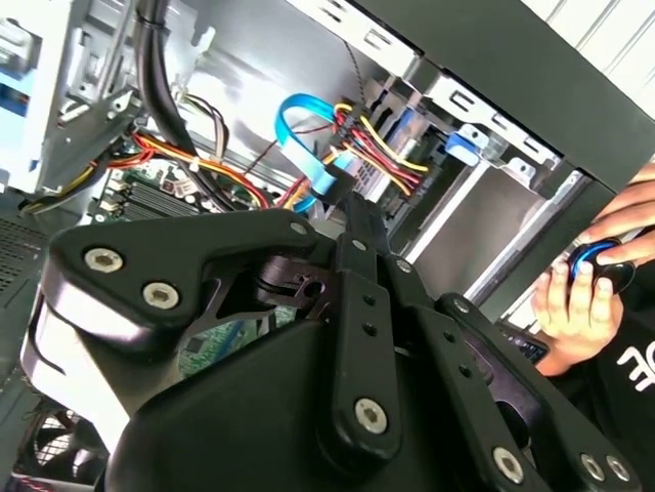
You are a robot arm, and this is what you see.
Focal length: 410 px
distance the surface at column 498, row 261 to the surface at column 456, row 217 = 9.1 cm
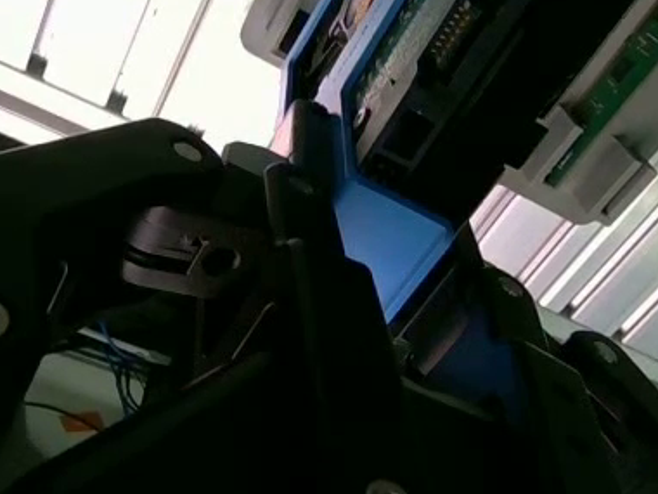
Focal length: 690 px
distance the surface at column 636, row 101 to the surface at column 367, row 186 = 25.0 cm
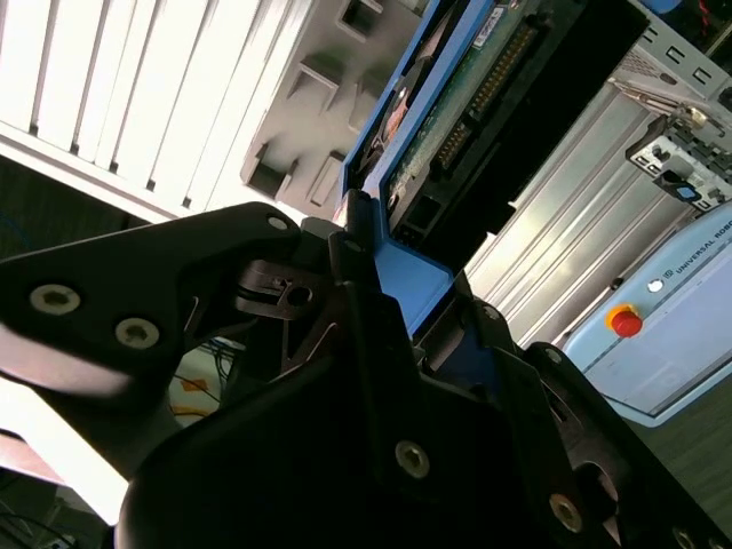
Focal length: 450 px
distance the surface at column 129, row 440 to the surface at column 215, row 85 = 42.7 cm
